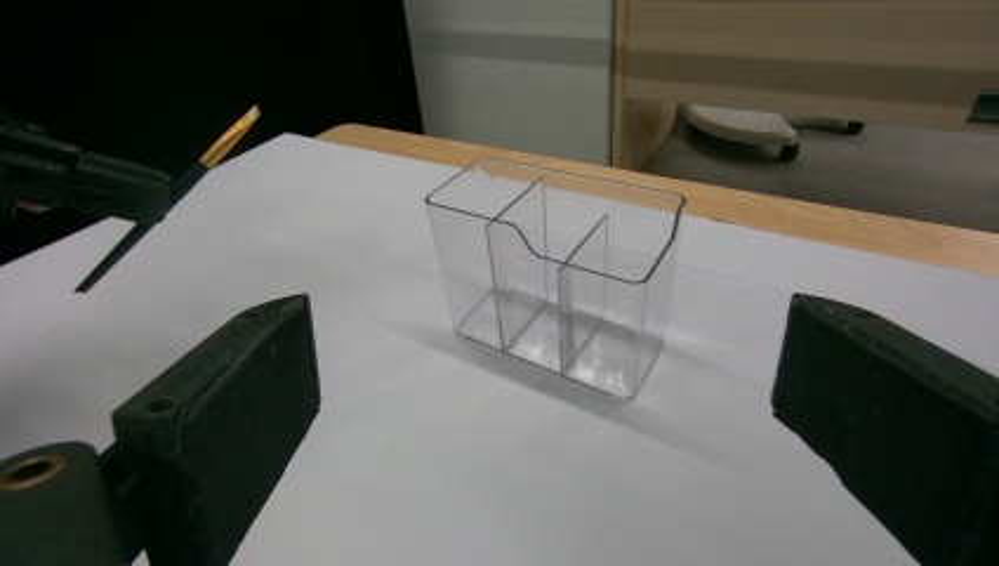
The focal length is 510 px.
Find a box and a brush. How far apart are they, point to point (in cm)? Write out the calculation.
Box: pixel (554, 272), depth ≈ 25.4 cm
Brush: pixel (177, 187), depth ≈ 27.6 cm
Gap in the image plane ≈ 20.7 cm
Depth gap = 27.6 - 25.4 = 2.2 cm
Total distance = √(gap in the image plane² + depth gap²) = √(20.7² + 2.2²) = 20.8 cm
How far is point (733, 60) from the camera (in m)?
1.268
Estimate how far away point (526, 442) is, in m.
0.269
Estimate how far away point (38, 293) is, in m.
0.428
